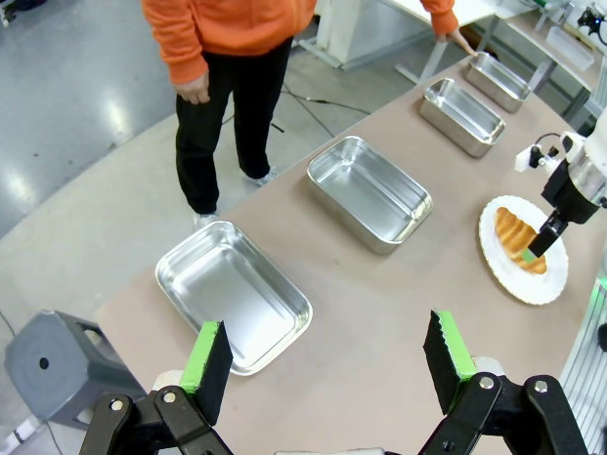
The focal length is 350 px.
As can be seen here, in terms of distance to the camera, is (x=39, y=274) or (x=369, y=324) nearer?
(x=369, y=324)

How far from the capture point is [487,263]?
1.804ft

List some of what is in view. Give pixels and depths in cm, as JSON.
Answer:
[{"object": "end pan", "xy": [233, 293], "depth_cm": 46.5}]

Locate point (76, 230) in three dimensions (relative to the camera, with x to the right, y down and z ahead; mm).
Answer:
(-1058, 13, 1422)

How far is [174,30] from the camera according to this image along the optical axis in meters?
0.605

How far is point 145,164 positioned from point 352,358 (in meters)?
1.552

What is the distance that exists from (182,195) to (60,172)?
727 millimetres

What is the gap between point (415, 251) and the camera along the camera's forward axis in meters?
0.542

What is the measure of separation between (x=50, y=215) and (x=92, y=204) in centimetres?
24.3

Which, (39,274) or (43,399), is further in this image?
(39,274)

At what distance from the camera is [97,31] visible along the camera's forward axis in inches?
83.16

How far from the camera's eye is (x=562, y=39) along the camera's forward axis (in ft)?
3.829

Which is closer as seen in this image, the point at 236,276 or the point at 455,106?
the point at 236,276

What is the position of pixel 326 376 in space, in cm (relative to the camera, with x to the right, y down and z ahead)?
(3.1, 19.3, 43.2)

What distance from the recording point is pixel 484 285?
0.529 metres

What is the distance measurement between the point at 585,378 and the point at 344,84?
1.987m

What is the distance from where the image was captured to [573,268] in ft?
1.893

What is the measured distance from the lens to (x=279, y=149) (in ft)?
5.811
